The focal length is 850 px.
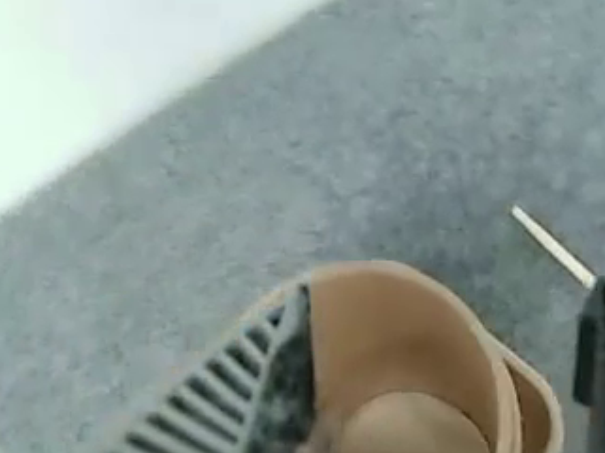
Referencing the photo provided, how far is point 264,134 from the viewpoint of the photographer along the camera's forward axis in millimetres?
463

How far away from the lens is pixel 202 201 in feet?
1.489

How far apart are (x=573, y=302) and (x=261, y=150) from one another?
183 millimetres

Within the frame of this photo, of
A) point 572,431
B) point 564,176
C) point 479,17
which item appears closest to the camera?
point 572,431

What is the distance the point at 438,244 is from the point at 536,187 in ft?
0.184

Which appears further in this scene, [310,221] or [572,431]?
[310,221]

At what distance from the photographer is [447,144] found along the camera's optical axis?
43.1 centimetres

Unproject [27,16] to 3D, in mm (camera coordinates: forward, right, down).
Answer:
(421, -131, -101)

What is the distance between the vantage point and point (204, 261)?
0.438 metres

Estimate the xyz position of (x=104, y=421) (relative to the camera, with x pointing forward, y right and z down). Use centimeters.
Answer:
(41.4, -9.0, 8.9)

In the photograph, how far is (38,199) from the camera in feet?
1.581

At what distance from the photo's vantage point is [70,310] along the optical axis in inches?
17.51

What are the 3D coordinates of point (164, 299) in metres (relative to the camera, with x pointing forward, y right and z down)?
(0.434, -0.067, 0.035)

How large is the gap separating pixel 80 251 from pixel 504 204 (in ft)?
0.719

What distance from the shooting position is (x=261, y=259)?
43.0cm

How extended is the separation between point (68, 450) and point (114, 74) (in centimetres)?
19.2

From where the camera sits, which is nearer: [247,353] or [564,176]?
[247,353]

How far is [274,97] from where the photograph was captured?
472 mm

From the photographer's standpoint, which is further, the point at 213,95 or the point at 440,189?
the point at 213,95

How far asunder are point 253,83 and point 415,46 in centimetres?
9.3

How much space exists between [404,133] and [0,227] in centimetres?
22.2

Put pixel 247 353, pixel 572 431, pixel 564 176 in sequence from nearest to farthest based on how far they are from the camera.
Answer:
pixel 247 353 < pixel 572 431 < pixel 564 176

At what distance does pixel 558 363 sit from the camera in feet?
1.208
